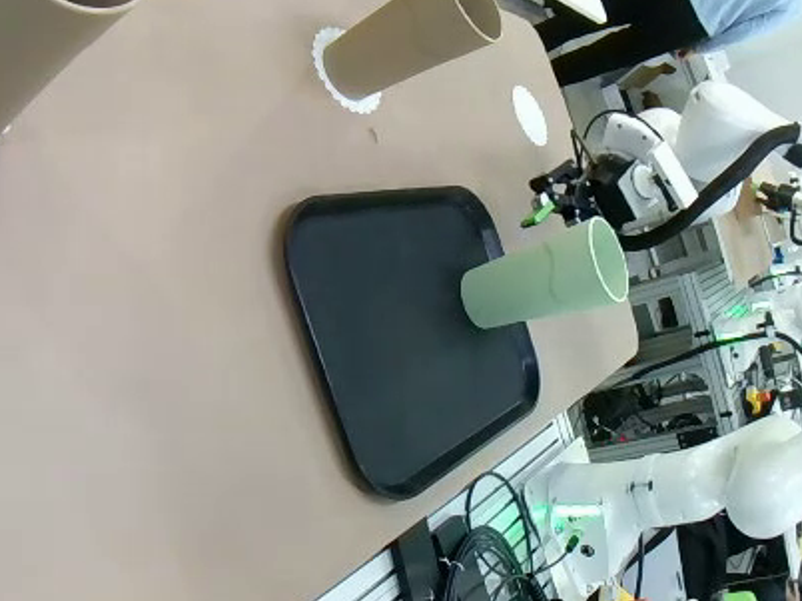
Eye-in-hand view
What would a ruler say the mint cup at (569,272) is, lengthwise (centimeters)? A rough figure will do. 17
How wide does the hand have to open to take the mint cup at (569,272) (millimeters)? 70
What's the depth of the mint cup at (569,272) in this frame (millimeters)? 681
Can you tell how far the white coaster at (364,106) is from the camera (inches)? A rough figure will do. 27
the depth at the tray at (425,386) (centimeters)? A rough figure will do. 67
